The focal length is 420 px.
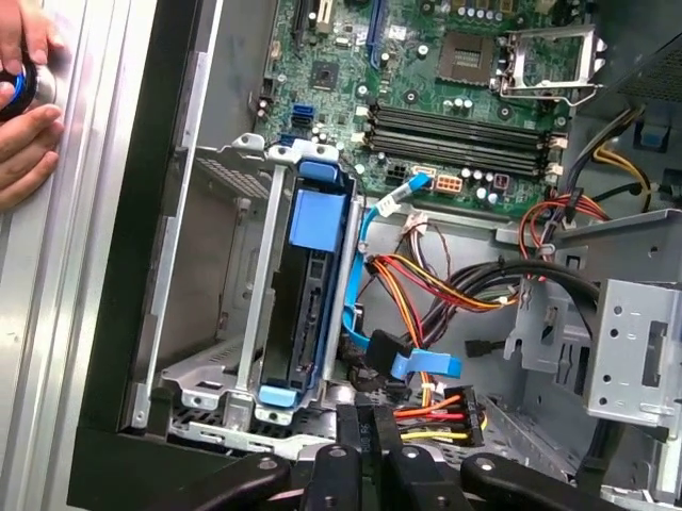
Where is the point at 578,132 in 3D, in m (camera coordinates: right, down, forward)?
(0.192, -0.105, 0.339)

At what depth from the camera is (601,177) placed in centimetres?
33.7

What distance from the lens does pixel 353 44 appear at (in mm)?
341

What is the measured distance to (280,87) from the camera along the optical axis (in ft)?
1.122

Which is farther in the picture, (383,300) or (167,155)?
(383,300)

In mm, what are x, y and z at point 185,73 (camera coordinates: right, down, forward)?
(-69, -84, 187)

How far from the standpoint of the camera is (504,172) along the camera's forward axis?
12.99 inches

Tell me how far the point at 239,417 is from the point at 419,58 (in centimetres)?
29.7

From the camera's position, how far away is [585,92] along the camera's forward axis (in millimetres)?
310

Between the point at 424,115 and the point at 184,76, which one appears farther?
the point at 424,115

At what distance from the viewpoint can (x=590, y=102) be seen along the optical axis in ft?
1.043

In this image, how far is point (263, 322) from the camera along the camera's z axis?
204 millimetres

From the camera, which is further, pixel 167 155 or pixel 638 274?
pixel 638 274

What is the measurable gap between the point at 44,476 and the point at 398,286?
1.148 feet

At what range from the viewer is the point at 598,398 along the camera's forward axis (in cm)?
18.3

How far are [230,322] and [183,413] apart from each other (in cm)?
14.9

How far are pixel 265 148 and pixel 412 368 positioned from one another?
0.121m

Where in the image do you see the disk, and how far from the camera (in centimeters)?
(304, 299), 20.0 centimeters
